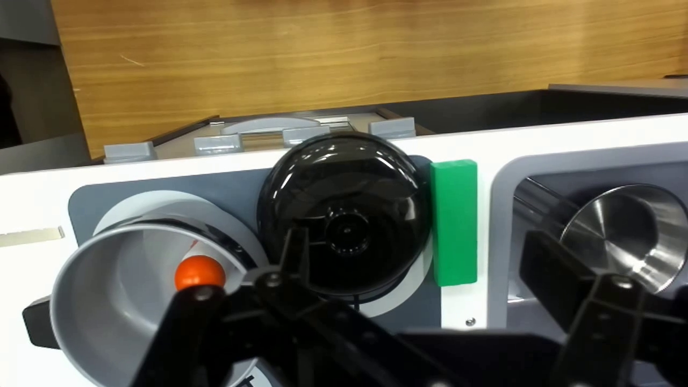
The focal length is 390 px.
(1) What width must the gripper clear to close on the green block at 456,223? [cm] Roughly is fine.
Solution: About 3 centimeters, judging by the image.
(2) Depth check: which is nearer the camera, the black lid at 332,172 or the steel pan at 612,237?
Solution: The nearer one is the black lid.
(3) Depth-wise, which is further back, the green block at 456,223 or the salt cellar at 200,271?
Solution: The green block is further.
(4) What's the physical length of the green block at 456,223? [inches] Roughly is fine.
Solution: Looks like 4 inches.
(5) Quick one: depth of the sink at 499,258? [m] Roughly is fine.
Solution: It's 0.30 meters away.
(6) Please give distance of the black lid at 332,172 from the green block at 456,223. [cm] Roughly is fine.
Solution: Estimated: 9 centimeters.
